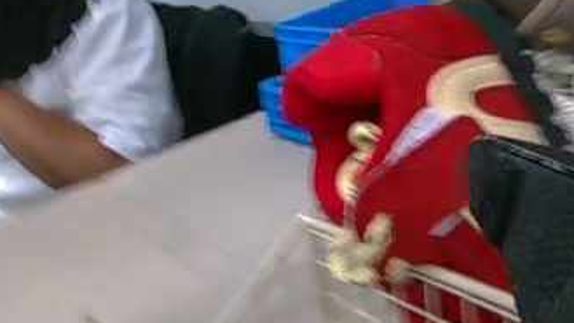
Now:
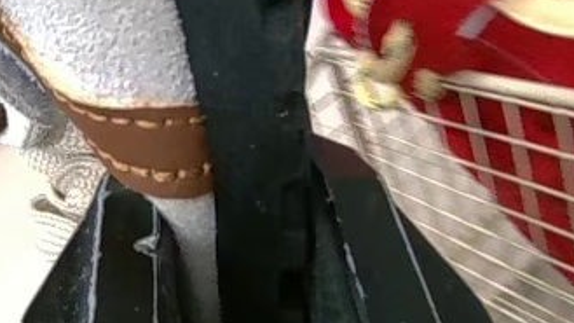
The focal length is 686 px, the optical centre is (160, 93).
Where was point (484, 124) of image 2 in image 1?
[443, 315]
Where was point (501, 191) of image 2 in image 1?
out of view
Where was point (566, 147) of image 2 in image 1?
out of view
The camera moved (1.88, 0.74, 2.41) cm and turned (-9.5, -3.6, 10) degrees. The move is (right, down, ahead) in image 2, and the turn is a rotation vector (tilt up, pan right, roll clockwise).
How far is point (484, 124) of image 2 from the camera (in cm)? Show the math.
Same point in image 1: (443, 315)
Lens distortion: small
Without the rotation = (443, 315) rotated by (9.5, 3.6, -10) degrees = (509, 145)
Disparity in x = 509 - 484 = 25 px
Pixels from centre = 509 - 160 = 349 px
Depth = (focal length * move right - pixels from centre * move ahead) / disparity = (686 * 1.88 - 349 * 2.41) / 25 = (1289.68 - 841.09) / 25 = 448.59 / 25 = 17.9 cm
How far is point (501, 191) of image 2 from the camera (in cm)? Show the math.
Same point in image 1: out of view, so can't triangulate
Depth ≈ 18.9 cm
